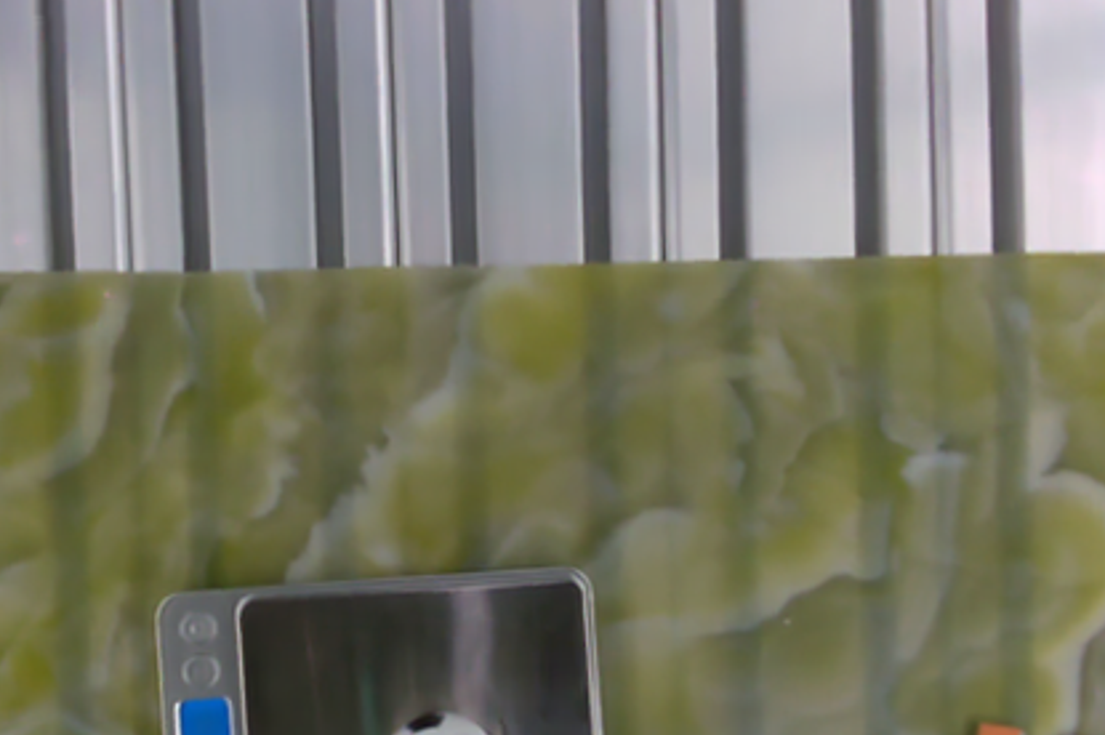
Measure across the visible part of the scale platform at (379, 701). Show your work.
Physical size: about 12.9 cm
Opposite edges: (164, 718), (597, 684)
Size in pixels = sqrt((597 - 164)^2 + (718 - 684)^2) = 434 px
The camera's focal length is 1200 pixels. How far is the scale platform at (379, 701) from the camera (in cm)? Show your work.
Depth = focal length * physical size / size in pixels = 1200 * 12.9 / 434 = 35.7 cm
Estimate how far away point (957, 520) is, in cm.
36.6
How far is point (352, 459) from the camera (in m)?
0.367
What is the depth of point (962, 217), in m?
0.365
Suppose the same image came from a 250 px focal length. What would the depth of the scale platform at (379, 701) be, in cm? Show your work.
Depth = focal length * physical size / size in pixels = 250 * 12.9 / 434 = 7.4 cm
